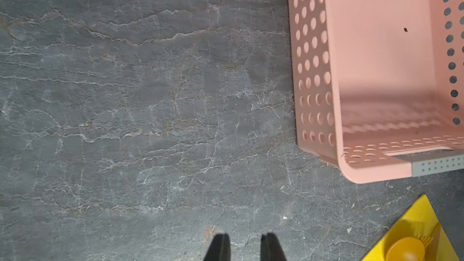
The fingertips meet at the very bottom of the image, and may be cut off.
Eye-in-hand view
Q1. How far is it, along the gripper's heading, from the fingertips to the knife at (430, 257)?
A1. 13.1 centimeters.

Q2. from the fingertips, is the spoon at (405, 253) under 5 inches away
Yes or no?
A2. No.

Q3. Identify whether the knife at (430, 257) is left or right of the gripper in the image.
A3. Right.

